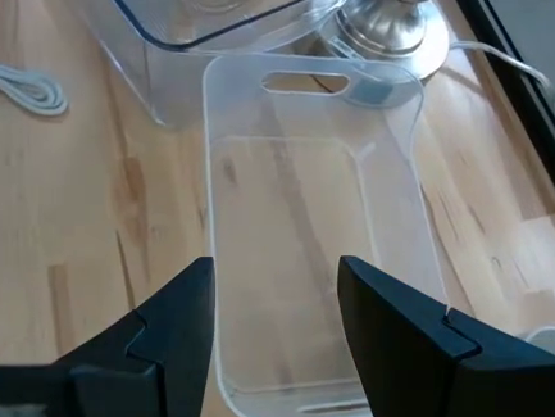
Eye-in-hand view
The 3D distance between point column 10, row 246 and point column 492, row 167 comes to 37 cm.
Of point column 477, row 67 and point column 10, row 246, the one in front from the camera's view is point column 10, row 246.
Looking through the camera, point column 492, row 167 is about 36 cm away.
